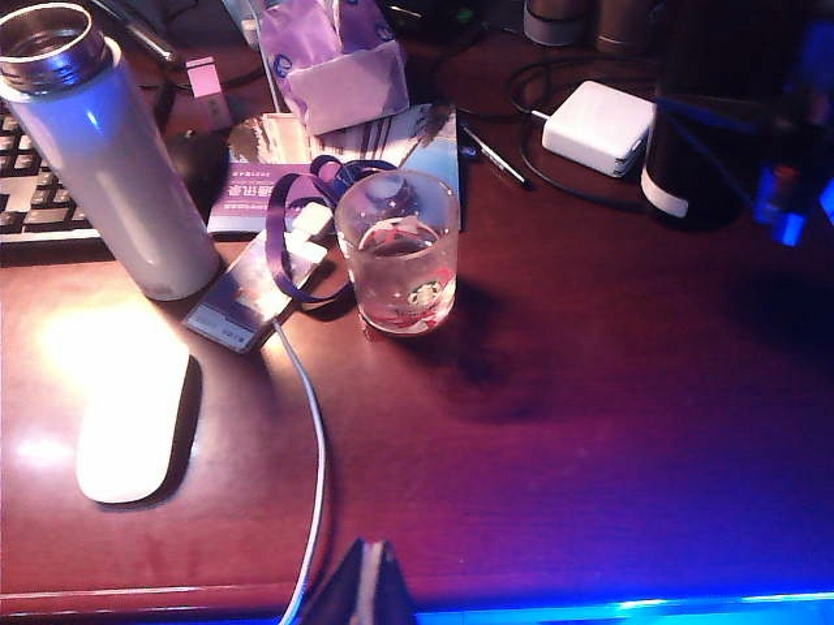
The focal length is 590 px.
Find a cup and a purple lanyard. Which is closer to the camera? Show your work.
Cup: at (398, 218), depth ≈ 38.0 cm
Purple lanyard: at (331, 189), depth ≈ 48.8 cm
Compare the depths: 38.0 < 48.8
Closer to the camera: cup
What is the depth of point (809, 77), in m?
0.271
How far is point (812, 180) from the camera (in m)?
0.263
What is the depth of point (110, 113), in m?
0.321
